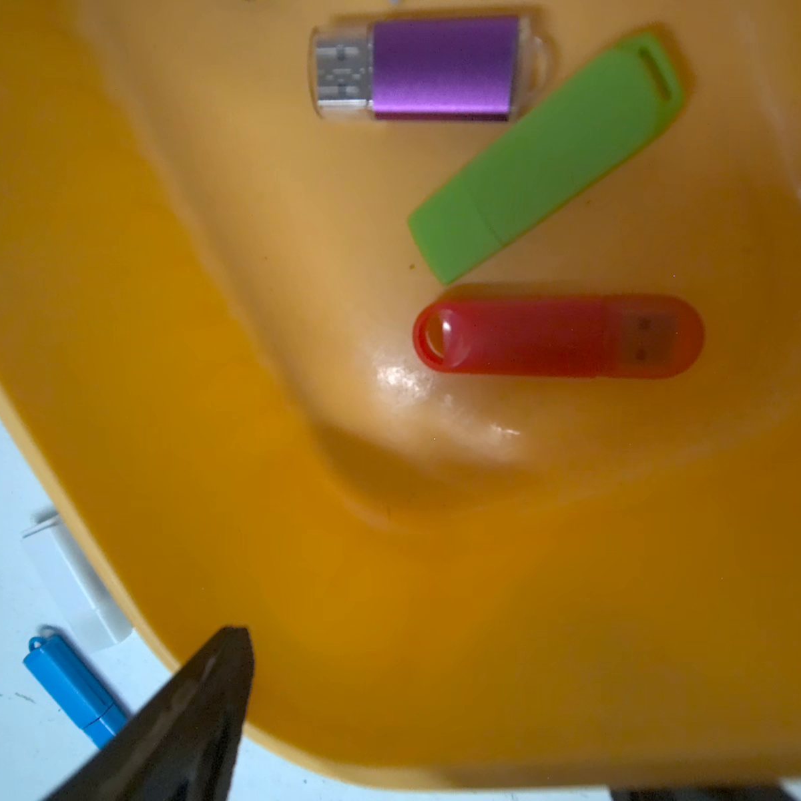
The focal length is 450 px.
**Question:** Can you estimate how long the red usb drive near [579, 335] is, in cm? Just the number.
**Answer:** 7.4

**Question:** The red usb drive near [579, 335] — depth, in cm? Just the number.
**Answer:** 11.5

